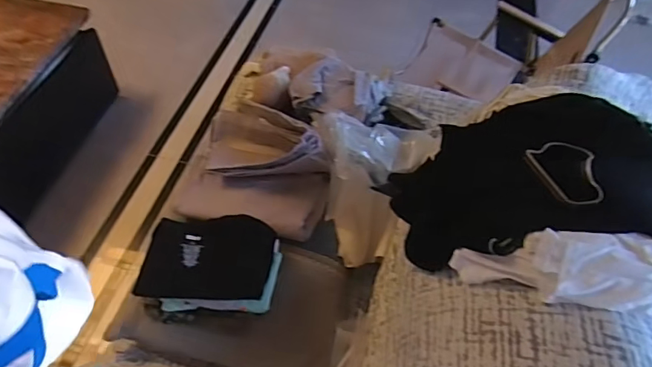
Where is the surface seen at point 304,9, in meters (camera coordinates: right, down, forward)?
(-0.109, -0.877, 2.392)

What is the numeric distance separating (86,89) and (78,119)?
11.9 cm

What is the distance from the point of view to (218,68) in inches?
82.40

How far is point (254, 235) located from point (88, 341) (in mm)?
842

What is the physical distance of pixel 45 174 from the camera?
1695 millimetres

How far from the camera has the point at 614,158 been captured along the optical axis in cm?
70.4

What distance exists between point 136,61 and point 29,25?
0.65m

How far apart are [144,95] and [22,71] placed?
0.53 meters

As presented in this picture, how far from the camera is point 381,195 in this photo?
109.9 centimetres

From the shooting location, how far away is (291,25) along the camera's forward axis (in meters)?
2.25

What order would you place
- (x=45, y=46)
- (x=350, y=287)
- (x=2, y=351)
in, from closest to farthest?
1. (x=2, y=351)
2. (x=350, y=287)
3. (x=45, y=46)

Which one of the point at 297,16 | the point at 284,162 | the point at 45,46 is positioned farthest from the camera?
the point at 297,16

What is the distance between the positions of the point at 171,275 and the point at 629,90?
0.94 m

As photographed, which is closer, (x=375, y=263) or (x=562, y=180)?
(x=562, y=180)

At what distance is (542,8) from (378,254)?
1.98m

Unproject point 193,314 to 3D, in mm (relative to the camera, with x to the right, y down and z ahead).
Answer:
(-250, 247, 890)

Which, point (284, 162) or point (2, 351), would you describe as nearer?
point (2, 351)

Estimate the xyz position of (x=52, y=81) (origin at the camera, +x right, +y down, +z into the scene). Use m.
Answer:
(-0.936, -0.349, 1.620)

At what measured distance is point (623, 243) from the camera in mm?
631

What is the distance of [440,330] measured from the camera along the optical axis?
2.299 feet

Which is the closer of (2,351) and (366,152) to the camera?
(2,351)

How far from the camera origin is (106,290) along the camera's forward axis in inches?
59.94

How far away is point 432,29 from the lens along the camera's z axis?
5.669 feet
